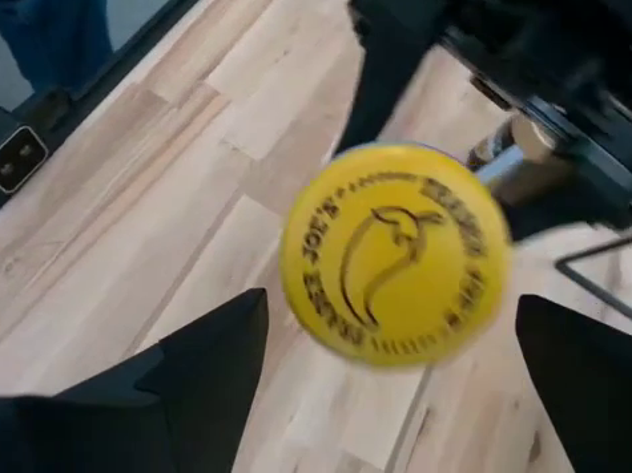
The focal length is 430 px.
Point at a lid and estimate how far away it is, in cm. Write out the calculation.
Pixel: (395, 241)
Edge pixels: (281, 254), (508, 254)
Size in the image = 508 − 281 = 227 px
Actual size ≈ 4.7 cm
Depth = focal length × actual size / size in the image = 430 × 4.7 / 227 = 8.9 cm
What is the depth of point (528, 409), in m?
0.420
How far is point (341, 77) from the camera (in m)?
0.453
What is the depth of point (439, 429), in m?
0.385
